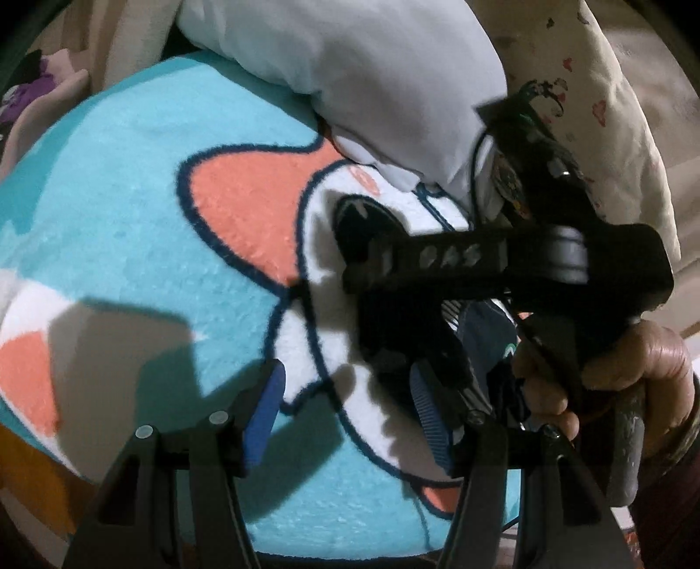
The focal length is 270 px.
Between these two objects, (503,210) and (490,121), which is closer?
(490,121)

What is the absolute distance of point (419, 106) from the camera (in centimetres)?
17.3

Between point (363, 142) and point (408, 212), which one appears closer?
point (363, 142)

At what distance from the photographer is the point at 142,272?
10.3 centimetres

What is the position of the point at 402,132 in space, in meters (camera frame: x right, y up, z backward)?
(0.048, 0.142, -0.203)

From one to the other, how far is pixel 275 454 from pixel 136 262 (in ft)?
0.391

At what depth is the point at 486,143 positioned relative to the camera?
0.713 feet

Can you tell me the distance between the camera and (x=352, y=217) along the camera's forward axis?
20.3 cm

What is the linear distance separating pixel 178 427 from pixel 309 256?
123 millimetres

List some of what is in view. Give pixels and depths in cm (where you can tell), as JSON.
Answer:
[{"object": "pants", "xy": [481, 341], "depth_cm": 23.5}, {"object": "white pillow", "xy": [350, 74], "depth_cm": 15.5}, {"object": "cartoon blanket", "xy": [131, 209], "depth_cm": 10.4}, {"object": "cream floral cushion", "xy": [612, 101]}]

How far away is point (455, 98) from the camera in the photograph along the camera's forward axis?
167mm

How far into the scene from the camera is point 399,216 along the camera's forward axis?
24.0 centimetres

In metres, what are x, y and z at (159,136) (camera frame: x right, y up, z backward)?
(-0.124, 0.103, -0.121)

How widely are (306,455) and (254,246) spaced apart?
11.9 cm

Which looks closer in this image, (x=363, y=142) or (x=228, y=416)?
(x=228, y=416)

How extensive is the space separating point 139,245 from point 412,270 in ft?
0.431

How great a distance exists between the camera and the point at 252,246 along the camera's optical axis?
0.143 meters

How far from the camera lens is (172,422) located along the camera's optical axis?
0.305ft
